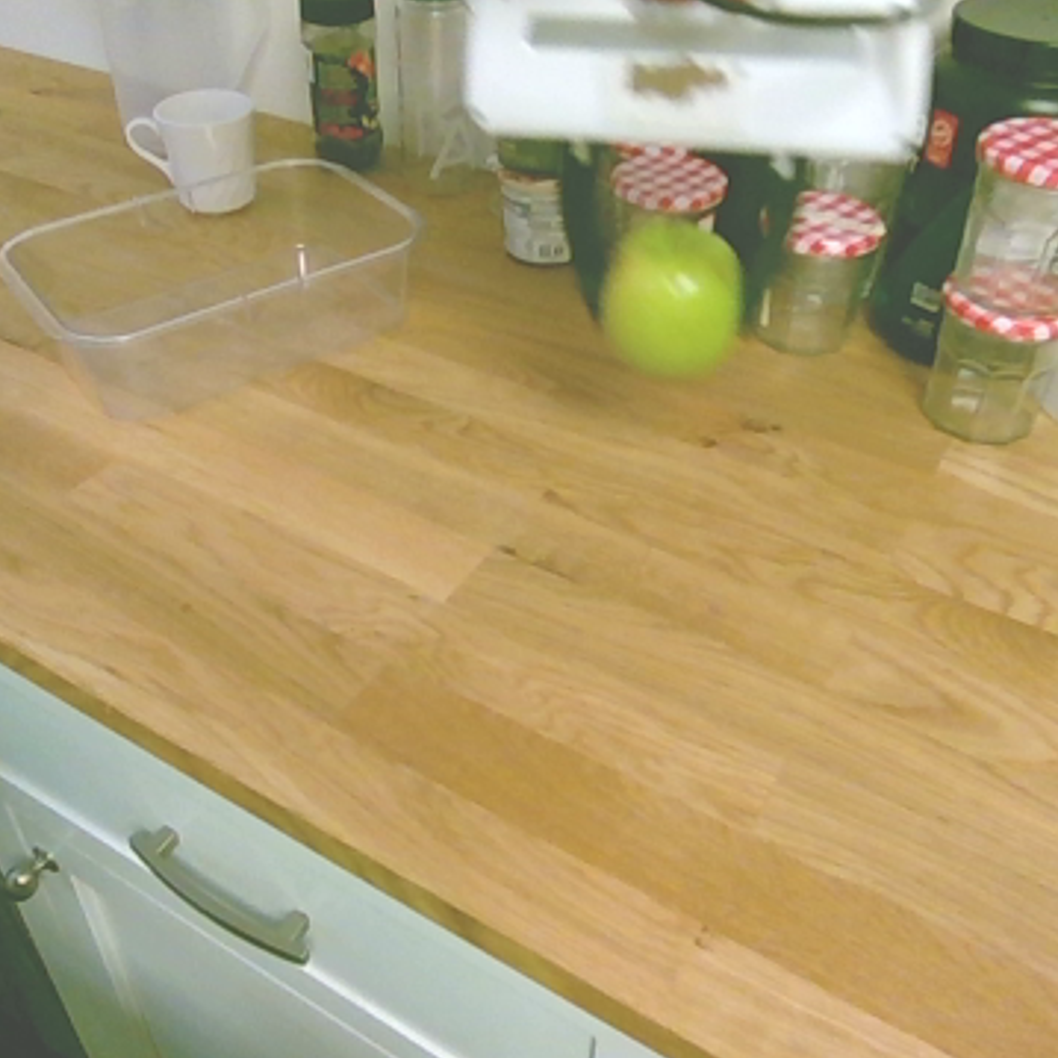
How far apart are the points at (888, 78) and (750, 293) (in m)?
0.12
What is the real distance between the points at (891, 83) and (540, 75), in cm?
14.9
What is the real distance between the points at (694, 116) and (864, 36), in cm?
7.6
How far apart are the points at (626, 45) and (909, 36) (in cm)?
11.5
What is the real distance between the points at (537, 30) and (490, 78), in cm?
3.0
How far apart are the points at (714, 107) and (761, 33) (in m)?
0.04
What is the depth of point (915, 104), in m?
0.48
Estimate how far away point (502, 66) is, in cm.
51.7
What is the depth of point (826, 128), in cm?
49.6
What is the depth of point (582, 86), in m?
0.51
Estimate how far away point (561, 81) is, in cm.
51.4
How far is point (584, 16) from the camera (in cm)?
49.9
